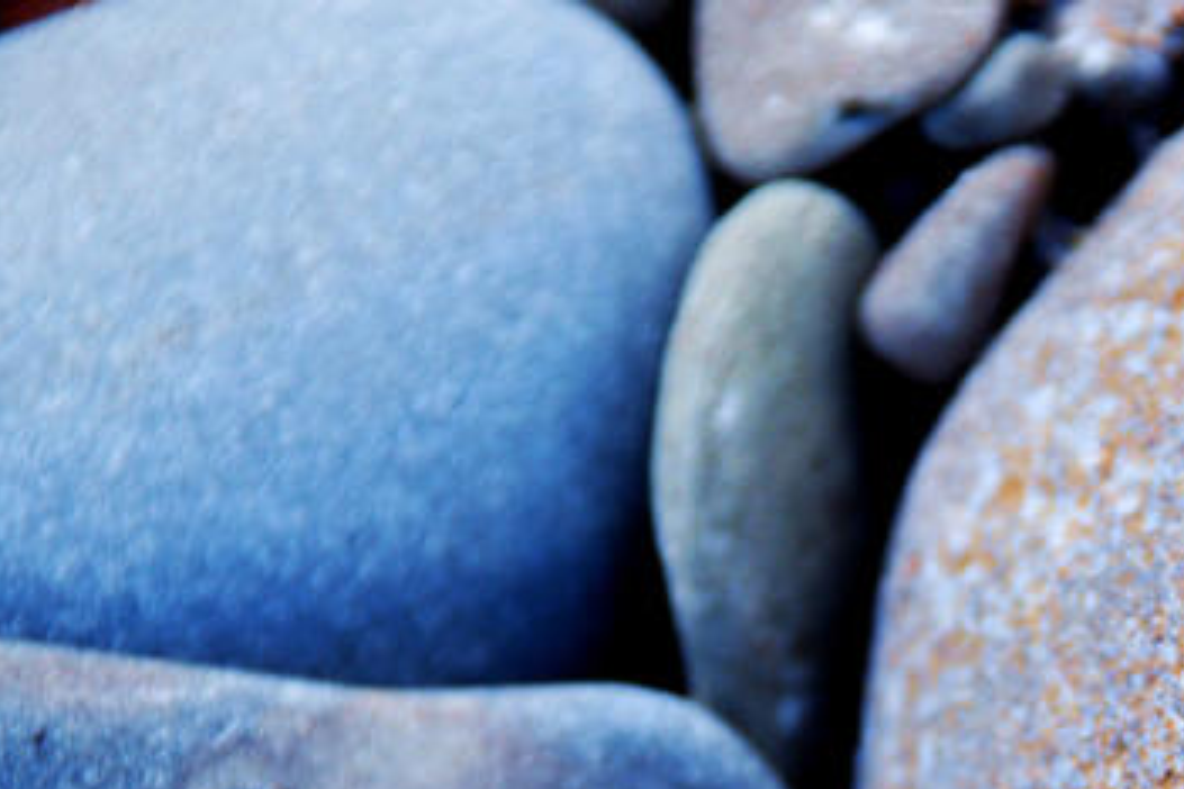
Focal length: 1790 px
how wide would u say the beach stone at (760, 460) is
8 mm.
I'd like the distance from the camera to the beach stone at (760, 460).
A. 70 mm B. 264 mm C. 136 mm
A
